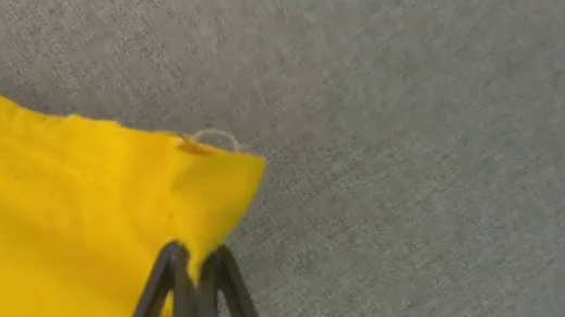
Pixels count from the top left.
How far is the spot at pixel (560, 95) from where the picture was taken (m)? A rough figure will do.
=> 0.19 metres
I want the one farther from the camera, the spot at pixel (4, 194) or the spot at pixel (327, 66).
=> the spot at pixel (327, 66)
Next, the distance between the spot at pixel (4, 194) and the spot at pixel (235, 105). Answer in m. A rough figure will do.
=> 0.08 metres
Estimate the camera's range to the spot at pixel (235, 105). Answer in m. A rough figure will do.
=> 0.18 metres
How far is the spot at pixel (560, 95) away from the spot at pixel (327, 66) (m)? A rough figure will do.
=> 0.07 metres
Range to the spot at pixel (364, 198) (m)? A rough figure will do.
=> 0.18 metres
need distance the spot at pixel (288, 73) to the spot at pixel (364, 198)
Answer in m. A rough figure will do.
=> 0.05 metres
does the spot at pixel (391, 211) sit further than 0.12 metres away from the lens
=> yes
